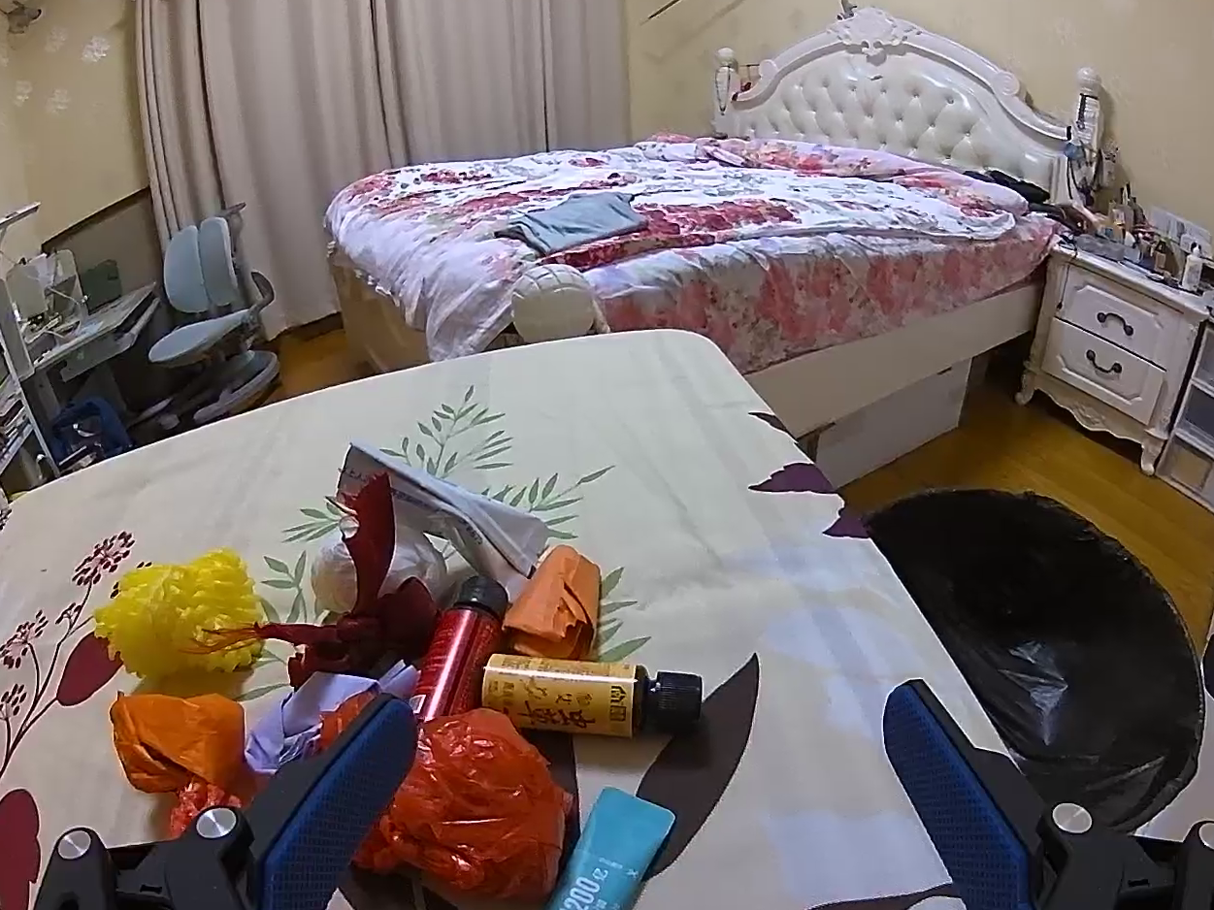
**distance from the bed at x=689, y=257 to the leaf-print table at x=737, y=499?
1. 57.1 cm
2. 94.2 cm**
1.

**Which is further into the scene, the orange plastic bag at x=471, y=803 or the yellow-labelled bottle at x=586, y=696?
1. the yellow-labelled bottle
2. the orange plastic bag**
1.

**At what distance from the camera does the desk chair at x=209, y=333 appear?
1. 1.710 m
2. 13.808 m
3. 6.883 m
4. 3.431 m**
1.

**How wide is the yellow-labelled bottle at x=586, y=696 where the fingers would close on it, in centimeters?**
2.3 cm

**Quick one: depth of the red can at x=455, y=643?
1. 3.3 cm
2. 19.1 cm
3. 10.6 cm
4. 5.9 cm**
2.

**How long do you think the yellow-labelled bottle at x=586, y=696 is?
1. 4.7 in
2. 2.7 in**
2.

